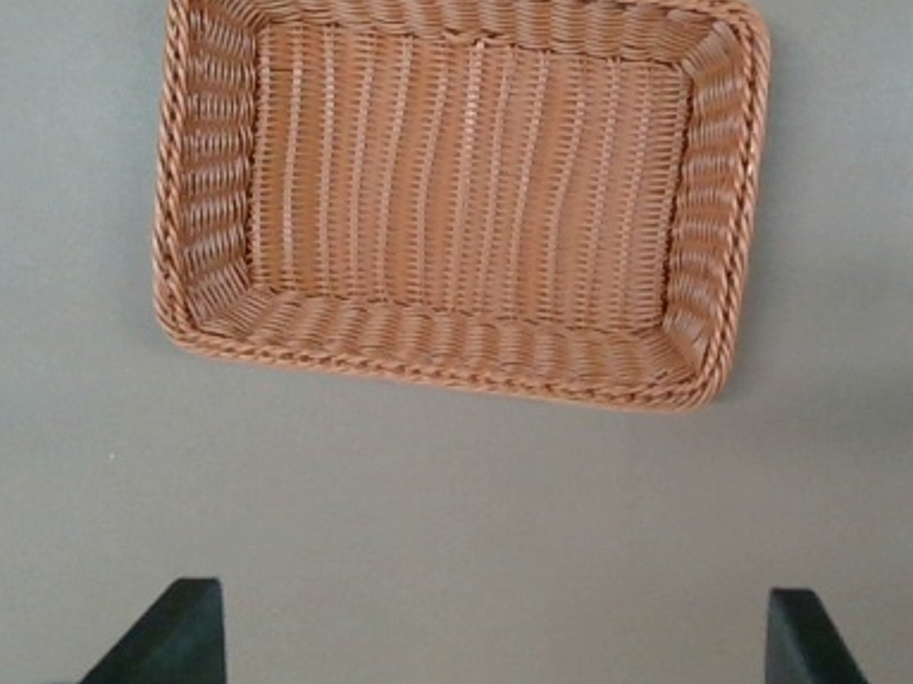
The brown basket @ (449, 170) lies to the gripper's left.
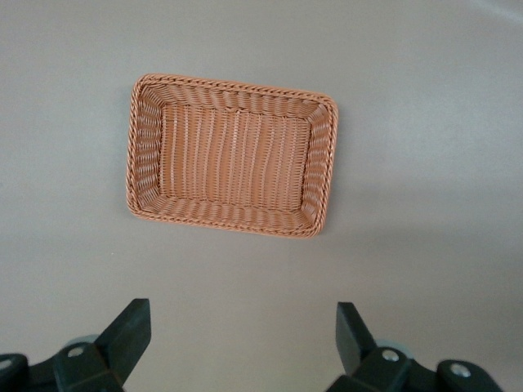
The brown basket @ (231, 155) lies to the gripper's left.
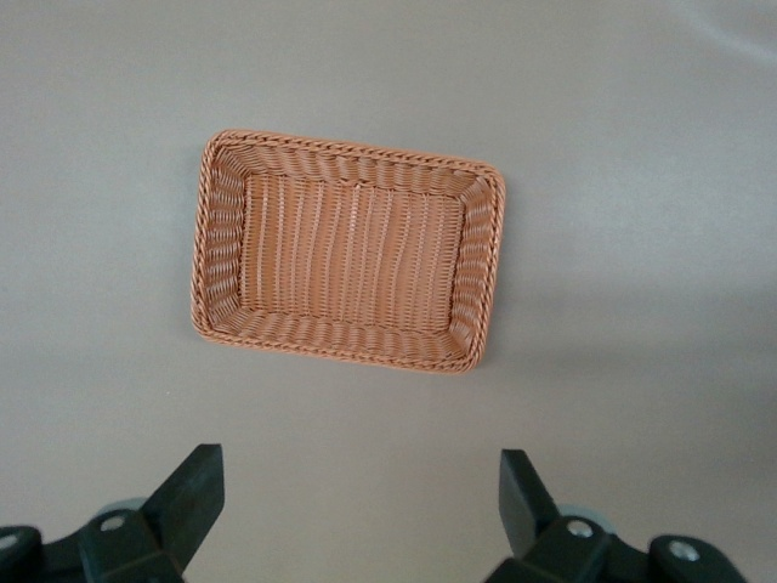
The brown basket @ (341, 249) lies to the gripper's left.
